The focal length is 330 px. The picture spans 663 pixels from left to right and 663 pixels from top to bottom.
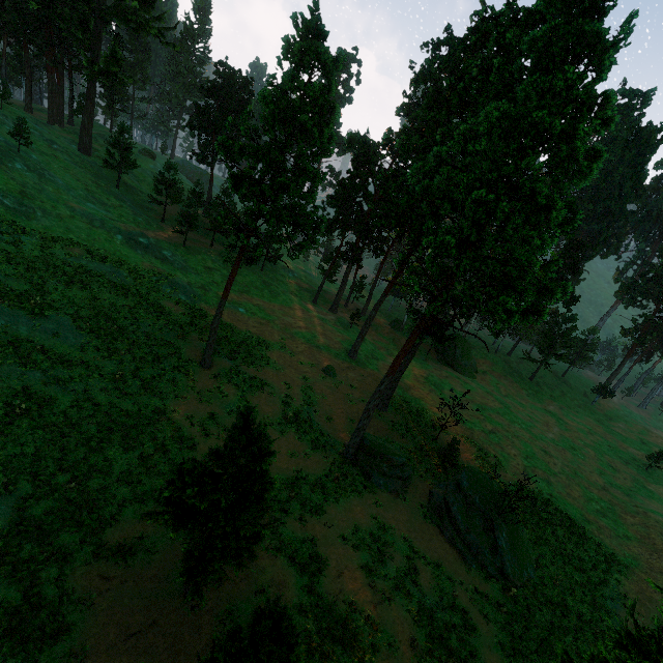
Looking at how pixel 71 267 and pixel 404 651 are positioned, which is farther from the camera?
pixel 71 267

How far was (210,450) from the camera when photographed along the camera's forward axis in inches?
436

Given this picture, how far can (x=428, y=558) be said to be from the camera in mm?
20672

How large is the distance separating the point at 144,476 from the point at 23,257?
69.0 feet

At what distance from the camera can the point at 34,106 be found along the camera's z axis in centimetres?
6388

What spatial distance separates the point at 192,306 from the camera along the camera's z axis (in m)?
34.9

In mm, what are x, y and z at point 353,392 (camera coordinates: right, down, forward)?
(2398, 6524, 35688)

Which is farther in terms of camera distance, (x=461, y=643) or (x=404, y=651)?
(x=461, y=643)

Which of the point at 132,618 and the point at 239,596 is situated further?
the point at 239,596

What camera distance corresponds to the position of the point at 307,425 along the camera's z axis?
88.3 ft

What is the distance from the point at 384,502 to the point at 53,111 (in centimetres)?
7816

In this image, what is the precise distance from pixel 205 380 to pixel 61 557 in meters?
14.1

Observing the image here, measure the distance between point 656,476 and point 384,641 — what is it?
52.3 meters

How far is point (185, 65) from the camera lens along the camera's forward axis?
234 feet

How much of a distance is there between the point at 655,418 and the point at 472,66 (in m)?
79.4

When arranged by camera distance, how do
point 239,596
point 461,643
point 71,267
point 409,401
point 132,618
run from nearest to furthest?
point 132,618 → point 239,596 → point 461,643 → point 71,267 → point 409,401

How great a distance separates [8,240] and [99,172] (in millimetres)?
30526

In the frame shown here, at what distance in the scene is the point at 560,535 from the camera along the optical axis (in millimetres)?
27266

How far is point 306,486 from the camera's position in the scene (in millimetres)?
21812

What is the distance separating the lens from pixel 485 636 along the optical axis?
58.5 ft

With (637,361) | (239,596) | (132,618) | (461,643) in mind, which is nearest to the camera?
(132,618)

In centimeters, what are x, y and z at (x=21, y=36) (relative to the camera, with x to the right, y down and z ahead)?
(-4887, -4643, 5222)

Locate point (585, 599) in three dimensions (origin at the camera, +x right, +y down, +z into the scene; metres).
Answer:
(17.09, 18.00, 22.28)
